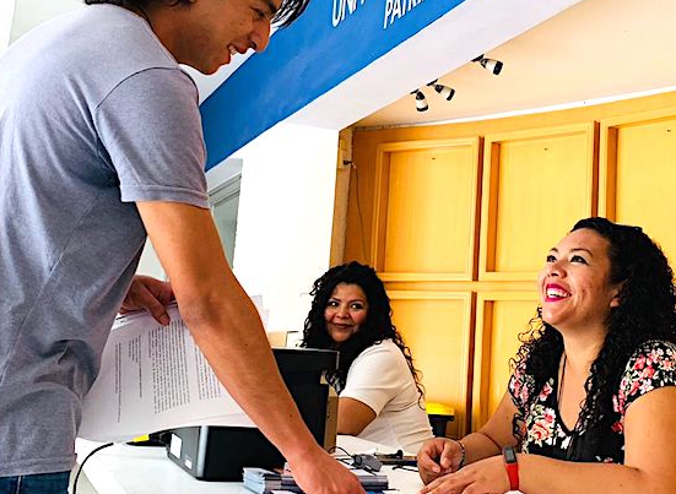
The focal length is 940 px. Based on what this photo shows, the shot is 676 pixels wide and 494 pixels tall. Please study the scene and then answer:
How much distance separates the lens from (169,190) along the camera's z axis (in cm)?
100

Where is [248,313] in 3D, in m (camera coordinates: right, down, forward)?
(-0.10, 0.07, 1.06)

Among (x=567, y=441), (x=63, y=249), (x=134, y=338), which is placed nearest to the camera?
(x=63, y=249)

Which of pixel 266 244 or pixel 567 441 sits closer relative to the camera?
pixel 567 441

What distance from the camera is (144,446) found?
187 centimetres

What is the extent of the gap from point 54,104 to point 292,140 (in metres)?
3.83

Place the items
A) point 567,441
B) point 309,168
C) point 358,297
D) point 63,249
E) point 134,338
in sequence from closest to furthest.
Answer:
point 63,249 → point 134,338 → point 567,441 → point 358,297 → point 309,168

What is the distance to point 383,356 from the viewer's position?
3.18 m

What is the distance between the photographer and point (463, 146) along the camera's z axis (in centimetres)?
470

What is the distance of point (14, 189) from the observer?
101 cm

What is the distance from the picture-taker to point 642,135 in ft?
13.3

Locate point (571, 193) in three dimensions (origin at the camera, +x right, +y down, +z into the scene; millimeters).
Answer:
(1059, -246, 4275)

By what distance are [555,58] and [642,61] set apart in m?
0.34

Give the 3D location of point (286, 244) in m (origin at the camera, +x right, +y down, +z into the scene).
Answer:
(-0.27, -0.01, 4.84)

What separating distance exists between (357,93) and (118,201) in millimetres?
2695

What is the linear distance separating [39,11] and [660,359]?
3920 millimetres

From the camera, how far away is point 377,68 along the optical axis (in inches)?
126

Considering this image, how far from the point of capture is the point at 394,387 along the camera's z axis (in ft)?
10.2

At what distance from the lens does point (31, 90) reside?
1017mm

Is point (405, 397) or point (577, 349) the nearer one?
point (577, 349)

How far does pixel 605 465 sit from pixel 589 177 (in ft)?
9.18

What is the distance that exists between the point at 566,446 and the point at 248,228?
140 inches

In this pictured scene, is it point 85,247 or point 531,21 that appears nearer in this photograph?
point 85,247
